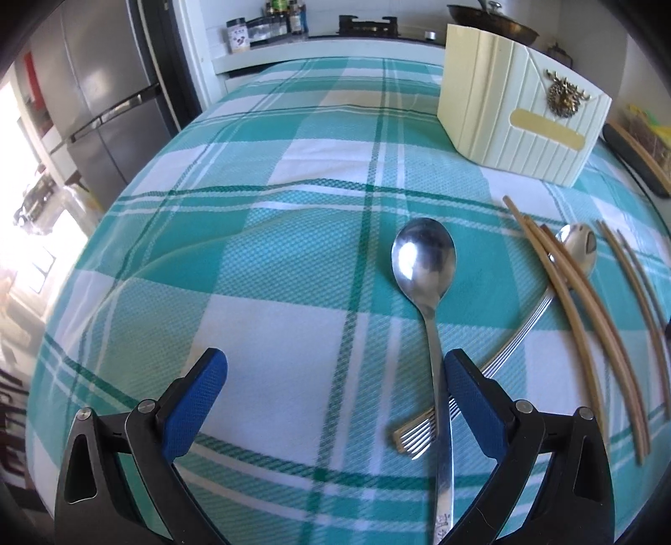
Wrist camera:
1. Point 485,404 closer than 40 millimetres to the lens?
Nope
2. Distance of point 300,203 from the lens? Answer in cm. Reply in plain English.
Measured from the camera, point 300,203 is 17.3 centimetres away.
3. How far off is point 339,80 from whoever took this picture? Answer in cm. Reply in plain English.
The depth of point 339,80 is 34.8 centimetres.
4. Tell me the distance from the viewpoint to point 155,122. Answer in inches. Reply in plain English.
The camera sees point 155,122 at a depth of 22.6 inches.
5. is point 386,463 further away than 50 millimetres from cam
Yep
